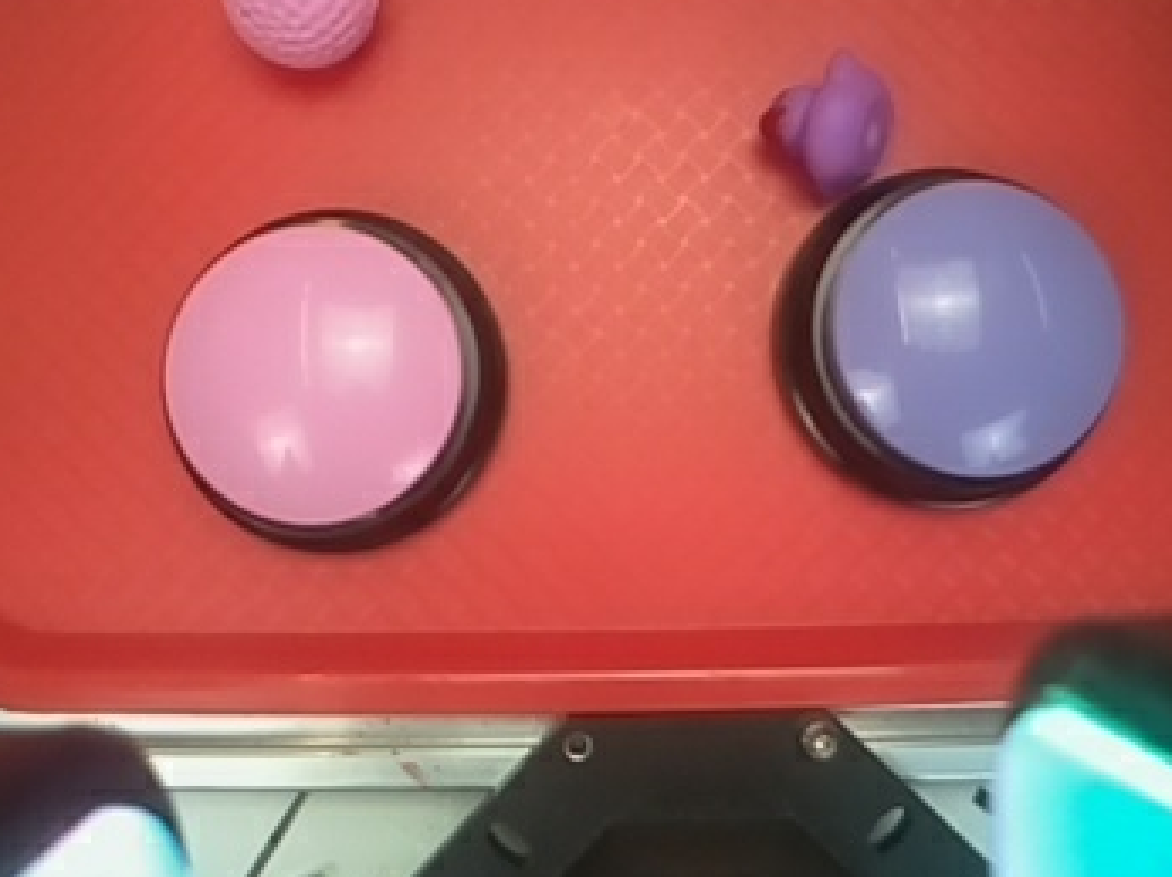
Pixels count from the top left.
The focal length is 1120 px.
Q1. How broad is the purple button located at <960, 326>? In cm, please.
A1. 7.4 cm

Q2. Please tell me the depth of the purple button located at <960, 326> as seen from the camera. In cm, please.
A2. 26.1 cm

